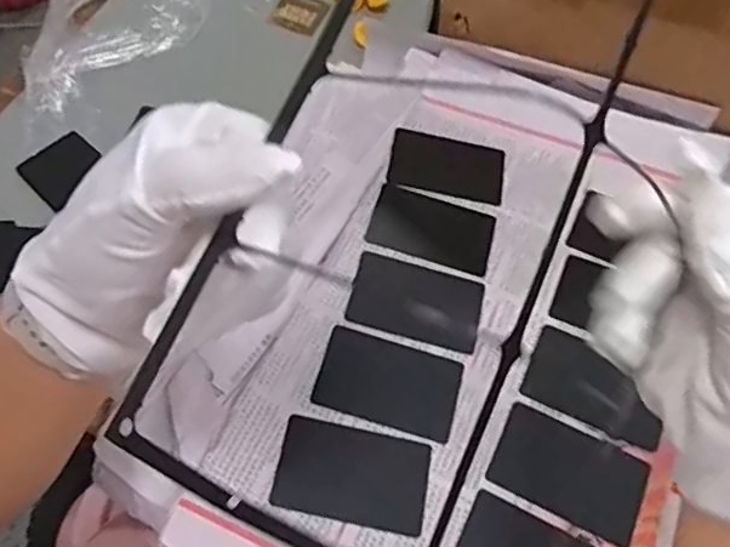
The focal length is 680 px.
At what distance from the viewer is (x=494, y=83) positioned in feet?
1.736

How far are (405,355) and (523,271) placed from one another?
10.4 cm

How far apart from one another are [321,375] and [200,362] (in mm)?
73

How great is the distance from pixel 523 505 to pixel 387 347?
121mm

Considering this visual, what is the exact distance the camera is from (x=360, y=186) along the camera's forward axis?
1.569ft

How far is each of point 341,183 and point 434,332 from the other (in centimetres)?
12.5

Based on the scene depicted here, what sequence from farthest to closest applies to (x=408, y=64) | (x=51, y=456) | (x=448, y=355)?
(x=408, y=64) > (x=448, y=355) > (x=51, y=456)

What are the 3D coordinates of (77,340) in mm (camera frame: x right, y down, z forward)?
(-105, 24, 245)

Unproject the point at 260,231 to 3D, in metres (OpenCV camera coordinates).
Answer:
(-0.031, -0.012, 0.199)

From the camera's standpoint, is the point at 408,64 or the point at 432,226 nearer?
the point at 432,226

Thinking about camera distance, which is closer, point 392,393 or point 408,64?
point 392,393

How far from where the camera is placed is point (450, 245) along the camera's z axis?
470 mm

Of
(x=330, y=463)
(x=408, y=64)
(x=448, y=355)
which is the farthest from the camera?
(x=408, y=64)

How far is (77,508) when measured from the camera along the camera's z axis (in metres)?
0.690

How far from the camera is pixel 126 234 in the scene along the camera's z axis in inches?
8.03

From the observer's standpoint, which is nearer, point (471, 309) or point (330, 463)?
point (330, 463)

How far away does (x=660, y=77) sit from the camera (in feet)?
1.576

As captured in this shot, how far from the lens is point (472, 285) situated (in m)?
0.457

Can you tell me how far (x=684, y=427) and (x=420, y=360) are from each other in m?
0.182

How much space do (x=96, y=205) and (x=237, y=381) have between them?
218 millimetres

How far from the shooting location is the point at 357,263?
0.448m

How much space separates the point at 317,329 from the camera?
0.423 m

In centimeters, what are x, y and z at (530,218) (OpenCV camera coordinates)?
(11.7, -3.9, 48.4)
